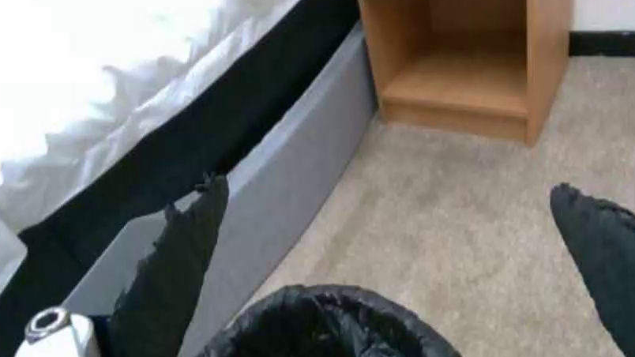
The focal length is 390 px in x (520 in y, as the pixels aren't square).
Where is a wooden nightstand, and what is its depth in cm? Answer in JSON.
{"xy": [493, 77], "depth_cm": 92.3}
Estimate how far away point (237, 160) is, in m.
0.75
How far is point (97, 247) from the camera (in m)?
0.60
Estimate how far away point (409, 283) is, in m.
0.70
